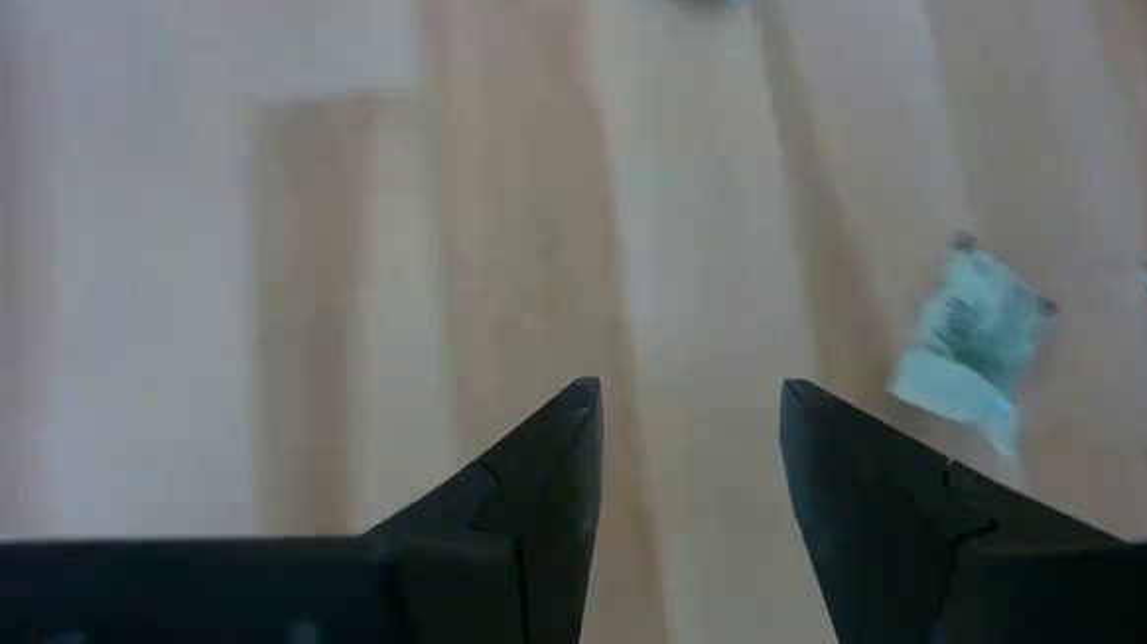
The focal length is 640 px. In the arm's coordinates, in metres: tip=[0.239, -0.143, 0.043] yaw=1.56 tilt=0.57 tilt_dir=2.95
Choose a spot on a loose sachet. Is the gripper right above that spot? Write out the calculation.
Loose sachet: at (964, 347)
Spot straight below the gripper: (661, 413)
Gap right in the image: about 0.071 m
Gap up in the image: about 0.015 m
Image right, in the arm's axes = (cos(yaw), sin(yaw)) = (cos(1.56), sin(1.56)) = (0.011, 1.000)
Image up, in the arm's axes = (-sin(yaw), cos(yaw)) = (-1.000, 0.011)
Move = gap right * image right + gap up * image up = 0.071 * (0.011, 1.000) + 0.015 * (-1.000, 0.011) = (-0.014, 0.071) m
New position = tip + move = (0.239, -0.143) + (-0.014, 0.071) = (0.225, -0.072) m
Distance to move = sqrt((-0.014)^2 + 0.071^2) = 0.072 m
Lined up (within 0.02 m)? 0.072 >= 0.02, so no
